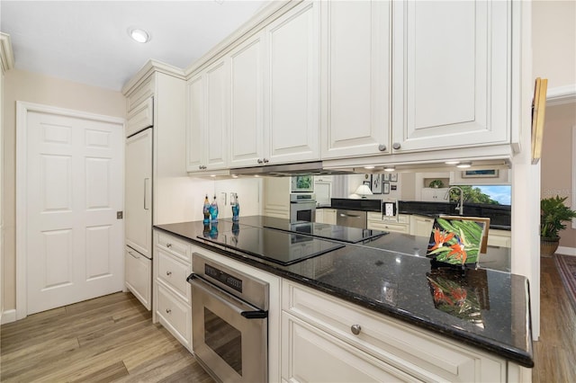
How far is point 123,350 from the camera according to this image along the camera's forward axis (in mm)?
1932

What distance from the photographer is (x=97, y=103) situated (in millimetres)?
2779

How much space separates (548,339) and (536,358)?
0.35m

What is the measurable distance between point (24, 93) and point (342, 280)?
3.32 metres

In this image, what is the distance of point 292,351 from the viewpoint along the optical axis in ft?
3.64

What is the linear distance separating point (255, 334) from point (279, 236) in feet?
2.22

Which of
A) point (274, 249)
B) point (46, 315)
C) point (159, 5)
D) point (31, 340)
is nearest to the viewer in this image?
point (274, 249)

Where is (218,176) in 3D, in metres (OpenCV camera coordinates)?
(-0.68, -0.14, 2.45)

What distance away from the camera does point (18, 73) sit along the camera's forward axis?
2367 millimetres

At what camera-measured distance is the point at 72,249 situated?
269 centimetres

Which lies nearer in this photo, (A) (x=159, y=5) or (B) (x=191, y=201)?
(A) (x=159, y=5)

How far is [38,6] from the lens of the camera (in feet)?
5.62

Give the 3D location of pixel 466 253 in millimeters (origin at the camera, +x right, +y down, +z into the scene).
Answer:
(741, 259, 1044)

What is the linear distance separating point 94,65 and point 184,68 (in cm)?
80

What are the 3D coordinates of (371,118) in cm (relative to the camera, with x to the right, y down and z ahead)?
(39, -35, 119)

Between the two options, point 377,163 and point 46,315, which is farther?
point 46,315

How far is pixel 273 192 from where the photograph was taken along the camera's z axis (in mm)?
2293

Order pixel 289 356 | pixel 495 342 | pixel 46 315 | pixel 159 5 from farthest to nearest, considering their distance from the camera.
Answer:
pixel 46 315 > pixel 159 5 > pixel 289 356 > pixel 495 342

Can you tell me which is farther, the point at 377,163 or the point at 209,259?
the point at 209,259

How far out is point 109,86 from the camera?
9.18 ft

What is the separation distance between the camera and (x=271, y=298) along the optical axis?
1.20 m

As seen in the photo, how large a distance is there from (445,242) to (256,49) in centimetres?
161

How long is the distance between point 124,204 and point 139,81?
1.39 metres
